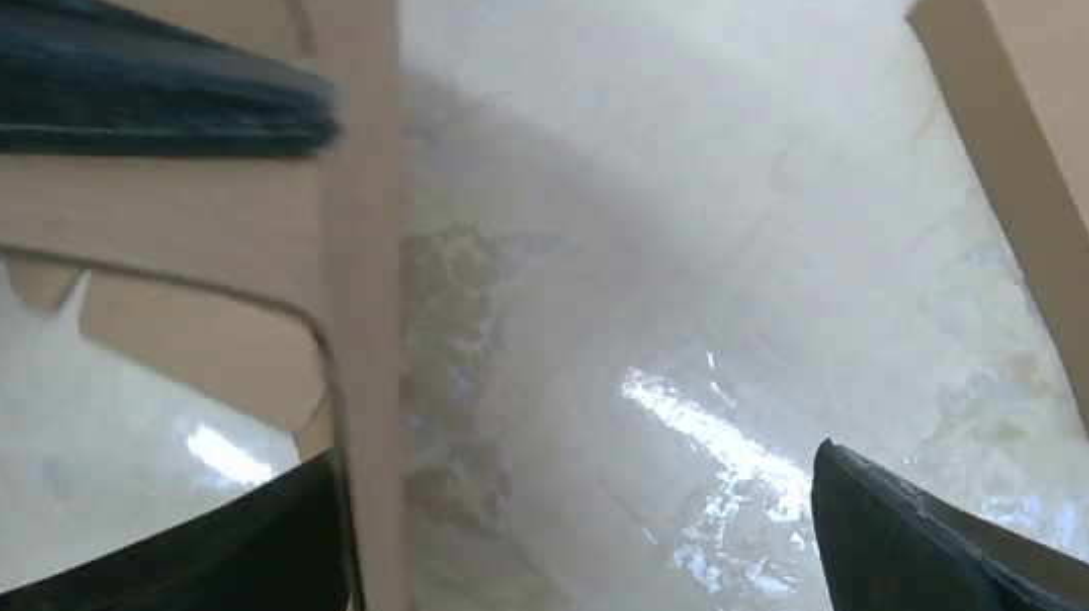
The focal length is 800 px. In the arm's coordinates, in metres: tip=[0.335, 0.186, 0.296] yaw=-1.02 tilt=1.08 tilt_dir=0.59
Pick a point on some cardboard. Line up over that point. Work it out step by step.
Cardboard: pixel (1069, 25)
Spot straight below the gripper: (629, 502)
Gap right in the picture ≈ 0.218 m
Gap up in the picture ≈ 0.225 m
Picture right, in the arm's axes = (cos(yaw), sin(yaw)) = (cos(-1.02), sin(-1.02)) = (0.523, -0.852)
Picture up, in the arm's axes = (-sin(yaw), cos(yaw)) = (0.852, 0.523)
Move = gap right × picture right + gap up × picture up = 0.218 × (0.523, -0.852) + 0.225 × (0.852, 0.523) = (0.306, -0.068) m
Goal = tip + move = (0.335, 0.186) + (0.306, -0.068) = (0.641, 0.118) m
Length of the move = √(0.306² + (-0.068)²) = 0.313 m
Already lined up (within 0.02 m)? 0.313 ≥ 0.02, so no
